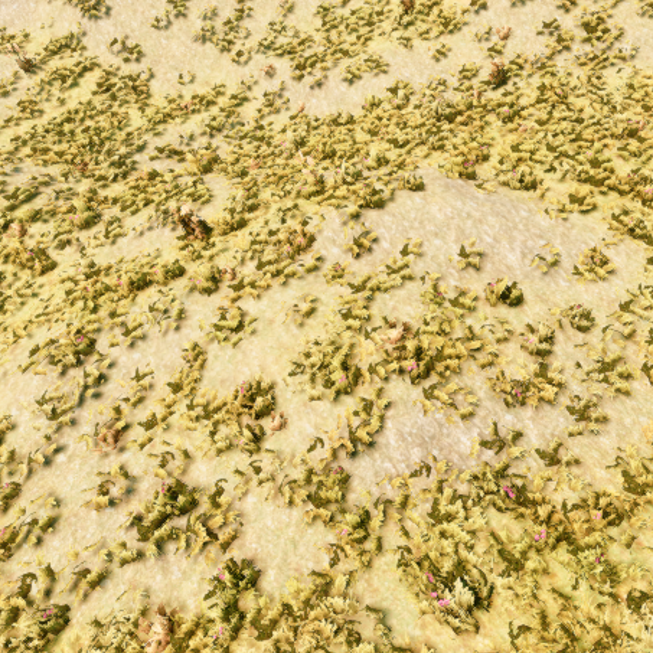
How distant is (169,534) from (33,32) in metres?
18.0

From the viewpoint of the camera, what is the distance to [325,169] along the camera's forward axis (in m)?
11.6

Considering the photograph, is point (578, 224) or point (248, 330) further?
point (578, 224)

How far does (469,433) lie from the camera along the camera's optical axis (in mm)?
6682

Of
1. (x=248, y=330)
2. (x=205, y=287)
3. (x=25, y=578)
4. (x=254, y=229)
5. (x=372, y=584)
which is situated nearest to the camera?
(x=372, y=584)

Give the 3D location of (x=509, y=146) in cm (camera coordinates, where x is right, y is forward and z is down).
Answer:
(447, 1110, -433)

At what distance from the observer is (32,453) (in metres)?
7.61

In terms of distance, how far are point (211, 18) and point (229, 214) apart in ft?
32.0

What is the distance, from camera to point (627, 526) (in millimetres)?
5705

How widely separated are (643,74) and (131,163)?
46.3 ft

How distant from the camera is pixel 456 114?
12.0 metres

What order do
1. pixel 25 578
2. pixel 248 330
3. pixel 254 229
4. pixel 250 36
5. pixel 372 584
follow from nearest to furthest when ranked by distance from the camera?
1. pixel 372 584
2. pixel 25 578
3. pixel 248 330
4. pixel 254 229
5. pixel 250 36

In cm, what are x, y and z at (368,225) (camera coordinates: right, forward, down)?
(87, 932, -199)

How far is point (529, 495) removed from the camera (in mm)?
6045

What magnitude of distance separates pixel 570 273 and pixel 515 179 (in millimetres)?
2756

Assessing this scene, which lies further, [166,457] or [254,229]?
[254,229]

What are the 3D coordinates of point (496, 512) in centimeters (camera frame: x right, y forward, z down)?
(234, 601, 256)

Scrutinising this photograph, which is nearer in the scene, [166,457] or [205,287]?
[166,457]

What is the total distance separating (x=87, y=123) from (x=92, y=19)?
4.20 m

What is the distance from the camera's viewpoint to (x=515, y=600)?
16.9 ft

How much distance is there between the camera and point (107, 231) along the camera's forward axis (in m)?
11.0

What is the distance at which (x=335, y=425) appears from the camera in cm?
697

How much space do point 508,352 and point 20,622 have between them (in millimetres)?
7920
